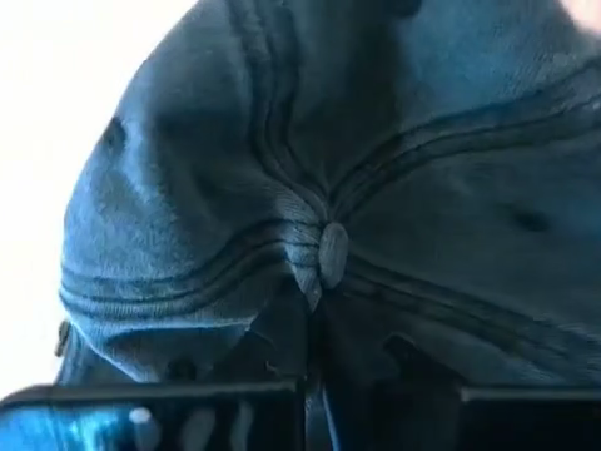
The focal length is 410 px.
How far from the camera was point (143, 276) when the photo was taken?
0.108m

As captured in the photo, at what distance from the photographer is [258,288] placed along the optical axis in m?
0.115

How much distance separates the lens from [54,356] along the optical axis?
0.513 ft

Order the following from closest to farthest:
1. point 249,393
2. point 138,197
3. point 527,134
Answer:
point 249,393 → point 138,197 → point 527,134

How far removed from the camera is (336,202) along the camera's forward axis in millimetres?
123

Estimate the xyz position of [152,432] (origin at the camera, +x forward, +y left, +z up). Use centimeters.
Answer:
(3.6, 1.4, -1.9)

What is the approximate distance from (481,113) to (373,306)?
0.220 feet

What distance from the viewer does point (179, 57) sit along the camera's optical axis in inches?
4.27

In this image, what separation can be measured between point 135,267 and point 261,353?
57 mm

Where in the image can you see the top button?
[334, 251]

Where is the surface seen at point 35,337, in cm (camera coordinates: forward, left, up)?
(15.5, 10.7, -4.5)

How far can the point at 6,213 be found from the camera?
14.4cm

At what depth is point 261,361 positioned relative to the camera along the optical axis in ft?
0.211

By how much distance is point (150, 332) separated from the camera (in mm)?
114

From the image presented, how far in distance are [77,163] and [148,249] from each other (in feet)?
0.190

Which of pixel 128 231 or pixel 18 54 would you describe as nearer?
pixel 128 231

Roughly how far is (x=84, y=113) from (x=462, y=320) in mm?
143

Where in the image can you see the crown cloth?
[303,258]

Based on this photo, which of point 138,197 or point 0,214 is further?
point 0,214
